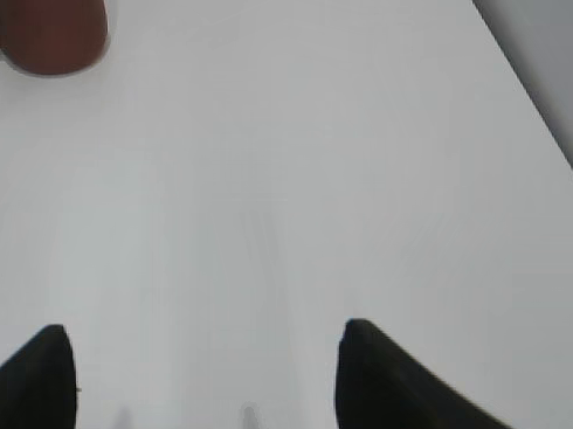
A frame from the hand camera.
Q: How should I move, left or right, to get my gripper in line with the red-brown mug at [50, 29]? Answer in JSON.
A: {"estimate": "left"}
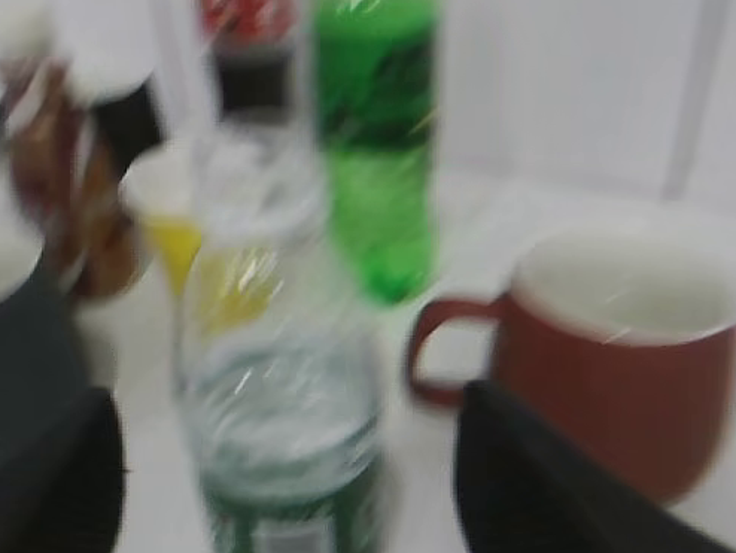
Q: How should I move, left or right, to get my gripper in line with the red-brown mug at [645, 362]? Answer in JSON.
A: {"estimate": "right"}
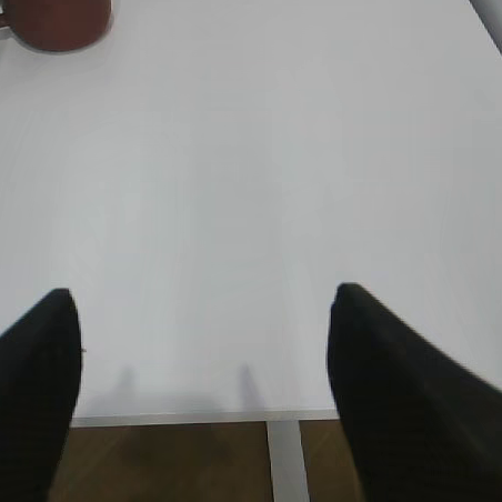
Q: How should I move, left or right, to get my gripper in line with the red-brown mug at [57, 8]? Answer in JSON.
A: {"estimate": "left"}
